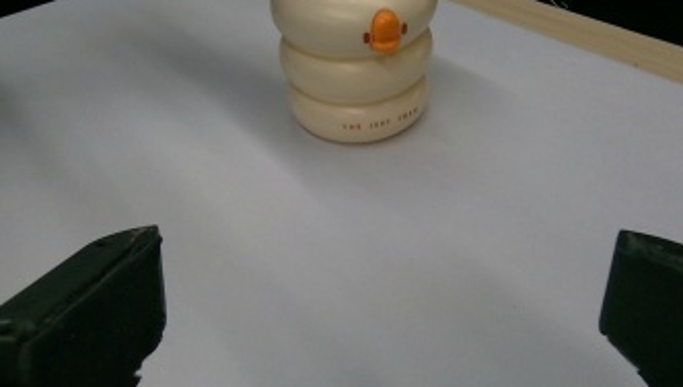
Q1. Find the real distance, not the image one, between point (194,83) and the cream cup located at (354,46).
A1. Going straight from point (194,83) to the cream cup located at (354,46) covers 0.190 m.

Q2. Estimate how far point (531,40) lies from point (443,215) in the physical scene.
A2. Measured point to point, point (443,215) and point (531,40) are 0.221 m apart.

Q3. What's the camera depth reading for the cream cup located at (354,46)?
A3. The cream cup located at (354,46) has a depth from the camera of 0.253 m.

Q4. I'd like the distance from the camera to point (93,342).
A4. From the lens, point (93,342) is about 0.064 m away.

